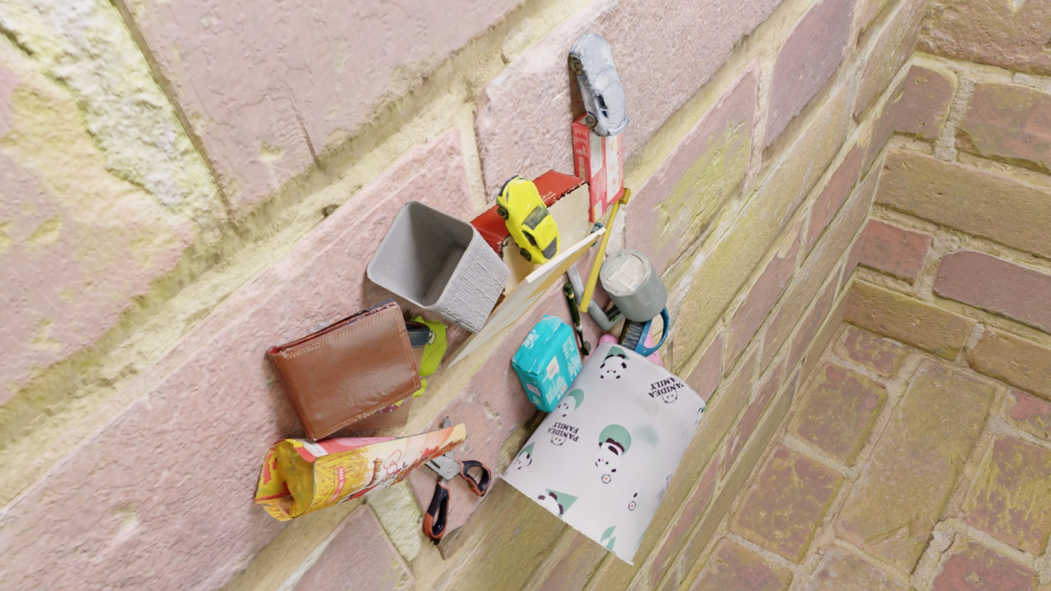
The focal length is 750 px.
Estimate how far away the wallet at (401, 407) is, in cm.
75.3
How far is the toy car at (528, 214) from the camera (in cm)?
78.0
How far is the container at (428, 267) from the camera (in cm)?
75.0
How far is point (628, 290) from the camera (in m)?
1.115
